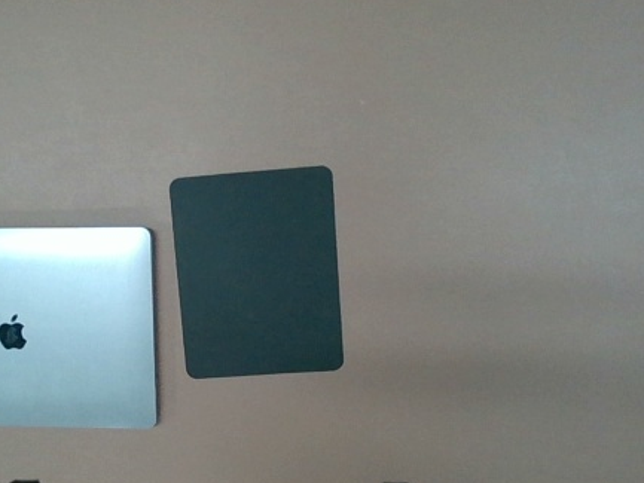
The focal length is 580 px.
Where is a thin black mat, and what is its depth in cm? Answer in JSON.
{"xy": [258, 271], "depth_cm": 59.0}
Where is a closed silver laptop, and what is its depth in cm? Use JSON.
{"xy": [11, 327], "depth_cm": 60.4}
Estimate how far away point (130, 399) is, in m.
0.607
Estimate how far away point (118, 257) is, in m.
0.586
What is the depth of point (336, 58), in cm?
56.1
